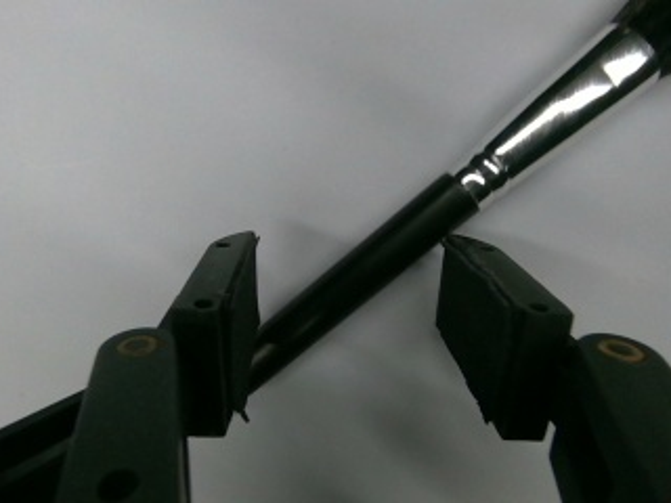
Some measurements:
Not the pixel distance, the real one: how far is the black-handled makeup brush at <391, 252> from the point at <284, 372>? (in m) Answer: 0.045 m
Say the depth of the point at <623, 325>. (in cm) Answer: 11.2 cm
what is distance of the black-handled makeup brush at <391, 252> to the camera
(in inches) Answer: 4.2 in
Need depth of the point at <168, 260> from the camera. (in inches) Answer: 4.7 in
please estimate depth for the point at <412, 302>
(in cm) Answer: 12.0 cm
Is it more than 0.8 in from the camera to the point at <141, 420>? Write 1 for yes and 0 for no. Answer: 1
